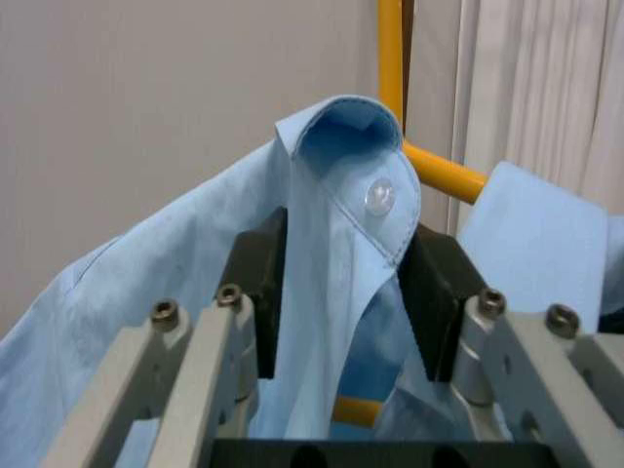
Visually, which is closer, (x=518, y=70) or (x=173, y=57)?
(x=173, y=57)

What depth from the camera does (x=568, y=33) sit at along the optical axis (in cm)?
73.4

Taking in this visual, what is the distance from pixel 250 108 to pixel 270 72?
7.0 cm

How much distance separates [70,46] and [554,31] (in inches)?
39.23

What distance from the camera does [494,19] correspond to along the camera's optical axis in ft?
2.782

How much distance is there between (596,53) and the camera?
0.703 metres

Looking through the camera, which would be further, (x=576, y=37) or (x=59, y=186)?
(x=576, y=37)

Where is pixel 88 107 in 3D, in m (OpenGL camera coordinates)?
(-0.339, 0.146, -0.479)

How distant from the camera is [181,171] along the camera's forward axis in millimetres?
560

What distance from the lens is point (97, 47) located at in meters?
0.474

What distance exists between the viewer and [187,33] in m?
0.538

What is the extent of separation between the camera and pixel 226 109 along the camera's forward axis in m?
0.587

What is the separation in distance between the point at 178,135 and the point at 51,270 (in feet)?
0.820

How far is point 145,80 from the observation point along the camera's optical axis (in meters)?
0.514

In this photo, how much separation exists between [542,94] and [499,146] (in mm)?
127

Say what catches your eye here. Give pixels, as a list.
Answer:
- collar button (378, 196)

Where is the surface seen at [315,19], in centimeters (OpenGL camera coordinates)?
(1.2, 34.1, -66.2)
